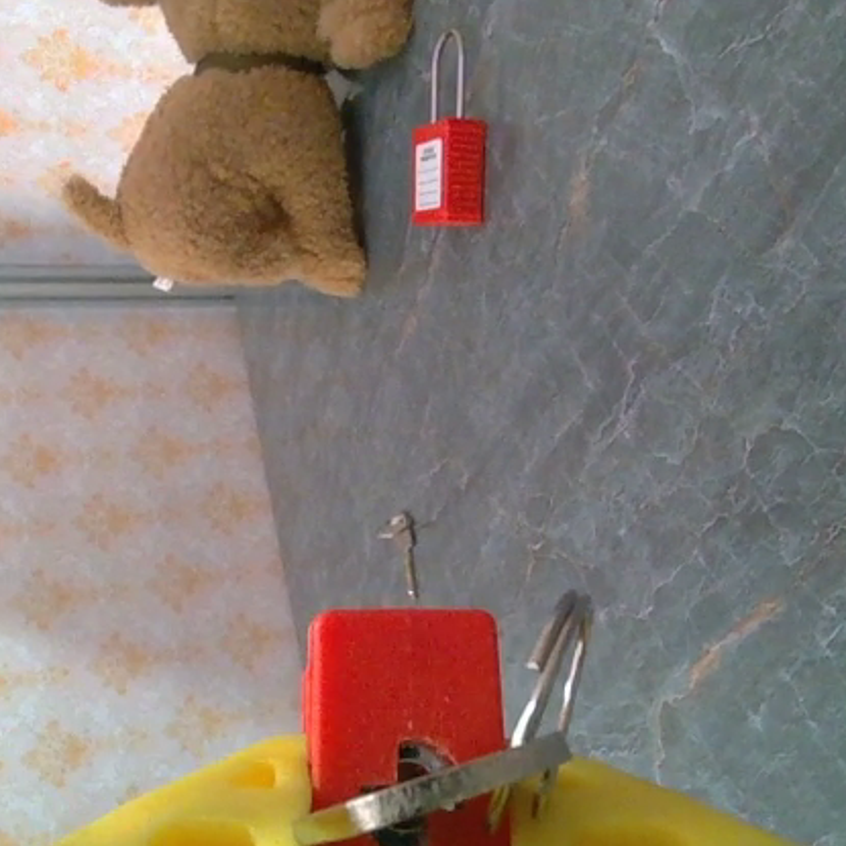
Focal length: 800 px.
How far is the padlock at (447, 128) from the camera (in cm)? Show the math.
Real size: about 3.1 cm
Opposite edges: (420, 128), (486, 129)
Size in pixels = sqrt((486 - 420)^2 + (129 - 128)^2) = 66 px
Distance from the camera = focal length * real size / size in pixels = 800 * 3.1 / 66 = 37.6 cm
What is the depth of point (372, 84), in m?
0.471
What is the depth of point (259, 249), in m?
0.466
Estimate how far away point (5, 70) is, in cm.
60.0
